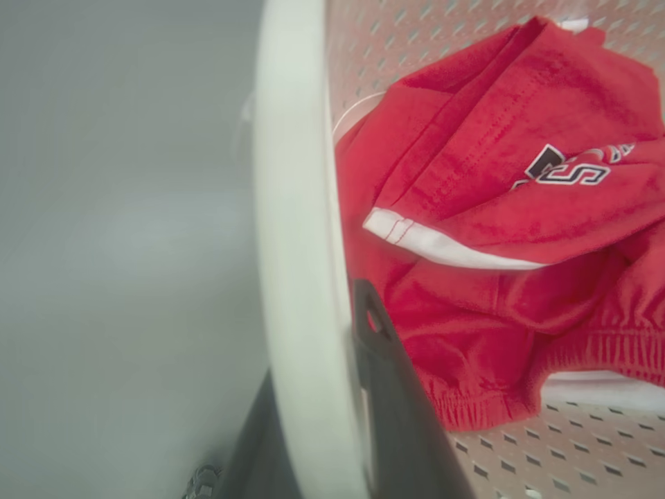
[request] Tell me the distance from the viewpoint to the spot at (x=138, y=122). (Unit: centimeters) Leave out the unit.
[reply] 36.7
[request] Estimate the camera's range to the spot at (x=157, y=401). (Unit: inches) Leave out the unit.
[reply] 15.0
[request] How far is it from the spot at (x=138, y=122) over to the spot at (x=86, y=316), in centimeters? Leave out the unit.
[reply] 21.5
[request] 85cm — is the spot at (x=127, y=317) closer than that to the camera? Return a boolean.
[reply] True
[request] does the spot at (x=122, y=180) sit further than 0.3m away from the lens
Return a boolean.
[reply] True
